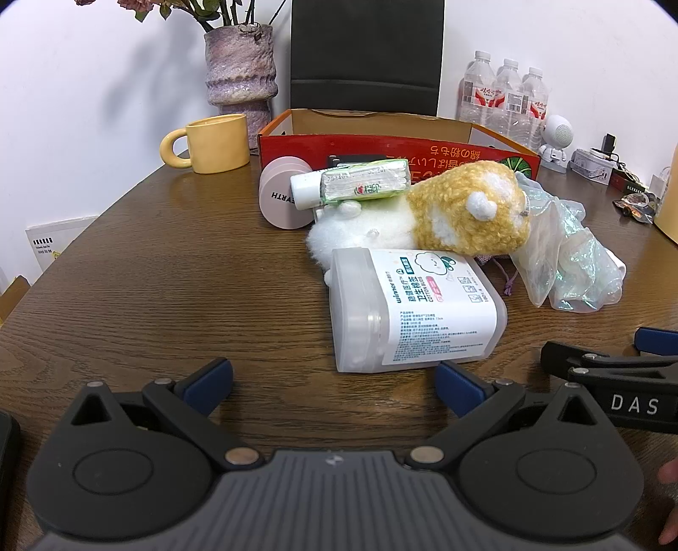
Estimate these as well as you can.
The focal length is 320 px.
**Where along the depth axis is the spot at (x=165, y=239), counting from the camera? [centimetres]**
Somewhere near 26.5cm.

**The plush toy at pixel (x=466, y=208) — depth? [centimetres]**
Approximately 13.4cm.

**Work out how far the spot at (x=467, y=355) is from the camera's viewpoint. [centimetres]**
14.3cm, roughly.

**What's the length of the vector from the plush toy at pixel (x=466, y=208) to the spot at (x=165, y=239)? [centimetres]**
It's about 25.6cm.

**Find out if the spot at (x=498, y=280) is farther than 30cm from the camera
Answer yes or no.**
no

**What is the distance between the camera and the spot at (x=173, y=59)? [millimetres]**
Roughly 477mm.

